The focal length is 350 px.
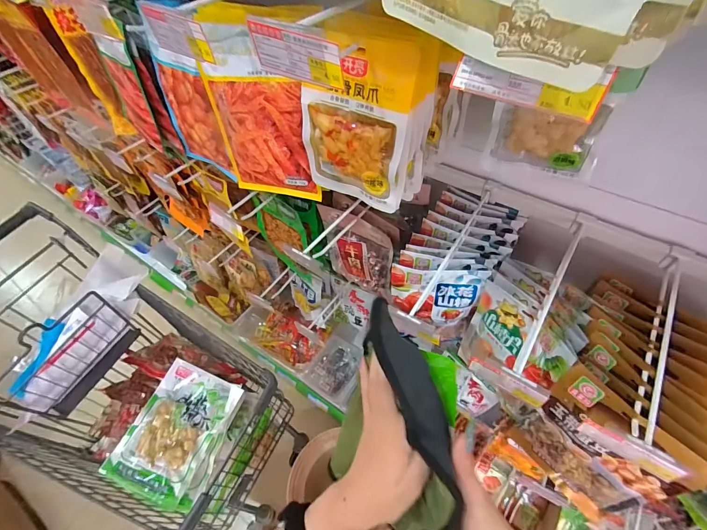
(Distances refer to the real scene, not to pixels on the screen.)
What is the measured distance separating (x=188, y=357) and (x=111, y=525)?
0.785 metres

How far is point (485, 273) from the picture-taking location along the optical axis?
579mm

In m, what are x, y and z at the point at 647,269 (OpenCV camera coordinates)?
(0.474, 0.008, 0.562)

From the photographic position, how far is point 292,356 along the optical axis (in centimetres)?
126.8

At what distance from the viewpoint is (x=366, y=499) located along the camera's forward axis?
29.4 cm

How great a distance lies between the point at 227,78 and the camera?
45.9 centimetres

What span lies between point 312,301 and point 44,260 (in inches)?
25.87

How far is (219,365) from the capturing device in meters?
0.924

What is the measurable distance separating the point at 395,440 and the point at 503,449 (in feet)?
2.281

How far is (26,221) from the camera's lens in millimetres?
853

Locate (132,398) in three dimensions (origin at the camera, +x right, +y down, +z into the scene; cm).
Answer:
(-53.7, 32.5, 84.7)

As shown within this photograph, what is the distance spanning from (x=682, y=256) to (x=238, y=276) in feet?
3.384

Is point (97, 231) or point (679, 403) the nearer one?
point (679, 403)

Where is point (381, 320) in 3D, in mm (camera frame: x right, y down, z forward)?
(24, 48, 301)

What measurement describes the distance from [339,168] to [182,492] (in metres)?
0.694

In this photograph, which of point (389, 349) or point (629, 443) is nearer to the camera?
point (389, 349)

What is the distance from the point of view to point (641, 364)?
17.91 inches

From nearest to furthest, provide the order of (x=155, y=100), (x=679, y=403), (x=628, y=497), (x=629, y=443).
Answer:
(x=629, y=443) → (x=679, y=403) → (x=628, y=497) → (x=155, y=100)

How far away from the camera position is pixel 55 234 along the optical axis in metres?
0.851

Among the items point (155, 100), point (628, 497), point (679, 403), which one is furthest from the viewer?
point (155, 100)

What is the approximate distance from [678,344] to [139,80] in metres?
0.925

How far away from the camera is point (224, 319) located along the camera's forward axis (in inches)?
51.87

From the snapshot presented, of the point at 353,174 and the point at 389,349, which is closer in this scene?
the point at 389,349
